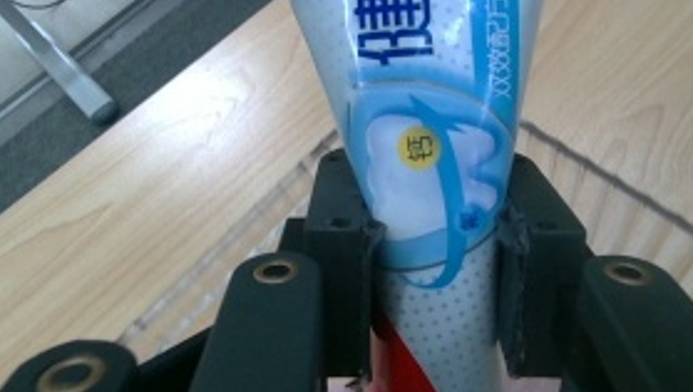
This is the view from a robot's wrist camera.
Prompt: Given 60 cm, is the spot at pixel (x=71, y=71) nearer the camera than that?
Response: nope

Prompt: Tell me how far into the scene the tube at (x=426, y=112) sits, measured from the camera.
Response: ~8.1 cm

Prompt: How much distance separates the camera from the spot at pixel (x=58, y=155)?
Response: ~124.4 cm

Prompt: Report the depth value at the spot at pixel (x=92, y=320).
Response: ~24.3 cm

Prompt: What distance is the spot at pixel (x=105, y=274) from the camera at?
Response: ~25.4 cm

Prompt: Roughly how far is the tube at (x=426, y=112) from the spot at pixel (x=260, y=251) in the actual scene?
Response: ~17.0 cm

